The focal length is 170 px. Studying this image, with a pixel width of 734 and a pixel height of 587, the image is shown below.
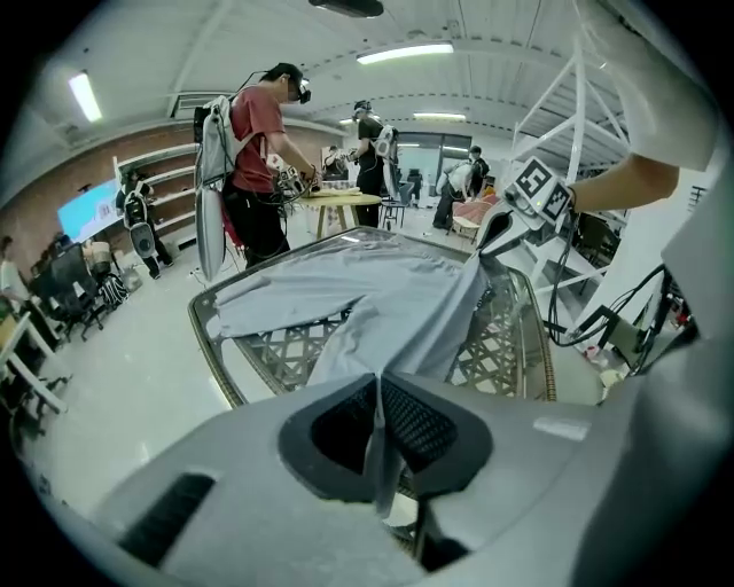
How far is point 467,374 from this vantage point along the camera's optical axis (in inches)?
6.89

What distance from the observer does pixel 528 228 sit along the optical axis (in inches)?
8.58

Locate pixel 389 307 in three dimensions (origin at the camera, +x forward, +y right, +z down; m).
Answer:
(0.262, 0.025, 0.028)

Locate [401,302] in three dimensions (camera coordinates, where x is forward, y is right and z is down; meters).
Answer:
(0.285, 0.048, 0.021)

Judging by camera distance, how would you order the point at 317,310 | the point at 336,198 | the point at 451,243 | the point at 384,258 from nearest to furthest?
the point at 317,310 → the point at 384,258 → the point at 336,198 → the point at 451,243

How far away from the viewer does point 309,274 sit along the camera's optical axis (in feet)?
1.12

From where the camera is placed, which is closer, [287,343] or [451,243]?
[287,343]

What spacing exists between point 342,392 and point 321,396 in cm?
1.1

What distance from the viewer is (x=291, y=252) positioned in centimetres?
45.5

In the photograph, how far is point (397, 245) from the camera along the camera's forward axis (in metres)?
0.50

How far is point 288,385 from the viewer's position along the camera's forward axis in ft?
0.56

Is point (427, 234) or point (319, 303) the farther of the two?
point (427, 234)

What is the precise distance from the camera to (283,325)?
0.23 meters

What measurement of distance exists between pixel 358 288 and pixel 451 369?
0.661 ft

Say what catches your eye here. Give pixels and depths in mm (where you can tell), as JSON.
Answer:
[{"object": "tabletop", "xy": [258, 351], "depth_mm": 198}, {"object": "wooden table", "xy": [338, 196]}]

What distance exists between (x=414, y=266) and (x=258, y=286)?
333mm

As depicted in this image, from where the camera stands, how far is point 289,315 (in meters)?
0.25

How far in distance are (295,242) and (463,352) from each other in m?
2.71
